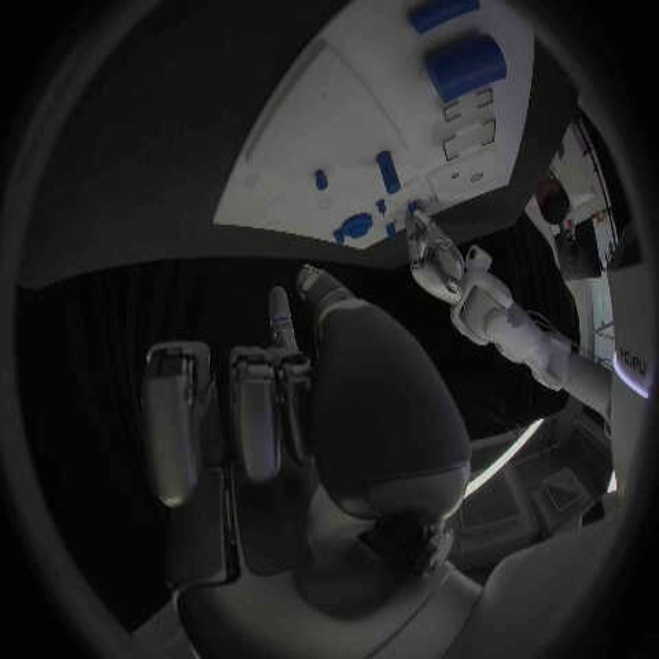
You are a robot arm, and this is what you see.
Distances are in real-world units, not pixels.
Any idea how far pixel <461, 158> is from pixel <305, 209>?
Best guess: 0.243 metres.
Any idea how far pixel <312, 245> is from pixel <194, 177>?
Best guess: 0.296 metres.
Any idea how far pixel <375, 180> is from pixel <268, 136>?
Best guess: 0.156 metres.
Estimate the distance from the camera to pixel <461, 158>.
I'd estimate 0.176 metres.
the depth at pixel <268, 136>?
0.117 metres from the camera.
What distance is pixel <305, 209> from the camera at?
Maybe 0.254 metres.
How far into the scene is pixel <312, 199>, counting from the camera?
Somewhere near 0.231 metres.
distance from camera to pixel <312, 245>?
I'd say 0.412 metres.
